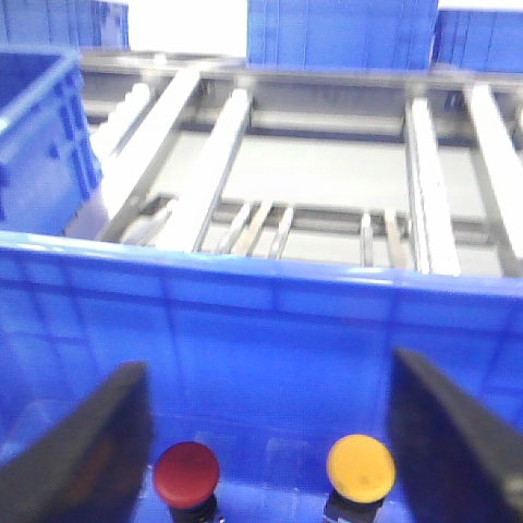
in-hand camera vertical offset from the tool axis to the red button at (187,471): down by 6 in
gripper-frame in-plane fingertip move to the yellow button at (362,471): right by 2 in and down by 6 in
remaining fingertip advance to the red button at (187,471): 6 in
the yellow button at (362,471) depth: 12 in
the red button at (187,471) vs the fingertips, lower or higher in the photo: lower
